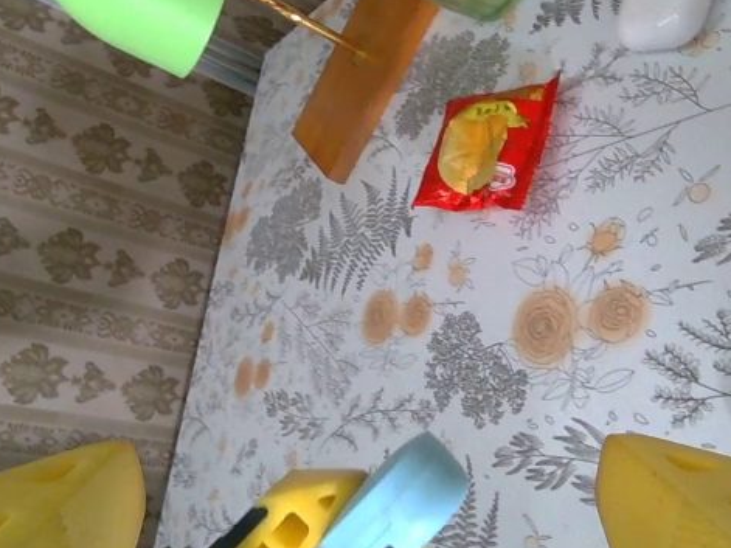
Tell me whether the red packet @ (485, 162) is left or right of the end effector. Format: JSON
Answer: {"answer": "right"}
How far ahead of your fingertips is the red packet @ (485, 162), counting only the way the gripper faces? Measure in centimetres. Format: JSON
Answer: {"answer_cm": 28.3}
